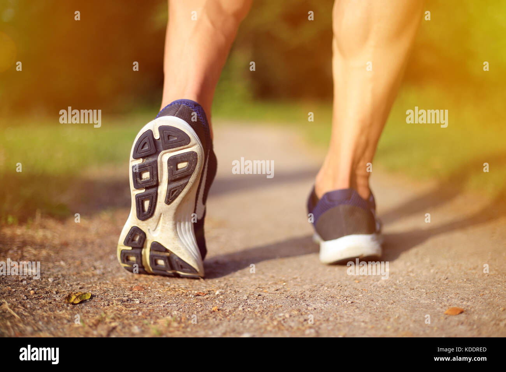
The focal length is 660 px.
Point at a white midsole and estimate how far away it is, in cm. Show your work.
Pixel: (172, 213)
Edge pixels: (151, 271), (171, 116)
Size in pixels = sqrt((171 - 151)^2 + (271 - 116)^2) = 156 px
True size ≈ 18.8 cm
Depth = focal length * true size / size in pixels = 660 * 18.8 / 156 = 79.5 cm
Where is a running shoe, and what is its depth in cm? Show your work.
Pixel: (169, 193)
Edge pixels: (158, 274), (182, 99)
Size in pixels = sqrt((182 - 158)^2 + (274 - 99)^2) = 177 px
True size ≈ 21.1 cm
Depth = focal length * true size / size in pixels = 660 * 21.1 / 177 = 78.7 cm
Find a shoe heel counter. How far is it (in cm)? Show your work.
Pixel: (345, 222)
Edge pixels: (314, 225), (374, 218)
Size in pixels = sqrt((374 - 314)^2 + (225 - 218)^2) = 60 px
True size ≈ 8.0 cm
Depth = focal length * true size / size in pixels = 660 * 8.0 / 60 = 88.0 cm
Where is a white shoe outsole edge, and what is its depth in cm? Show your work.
Pixel: (349, 247)
Edge pixels: (320, 250), (382, 242)
Size in pixels = sqrt((382 - 320)^2 + (250 - 242)^2) = 63 px
True size ≈ 8.2 cm
Depth = focal length * true size / size in pixels = 660 * 8.2 / 63 = 85.9 cm
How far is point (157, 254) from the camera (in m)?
0.802
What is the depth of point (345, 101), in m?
0.921
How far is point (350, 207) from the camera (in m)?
0.884
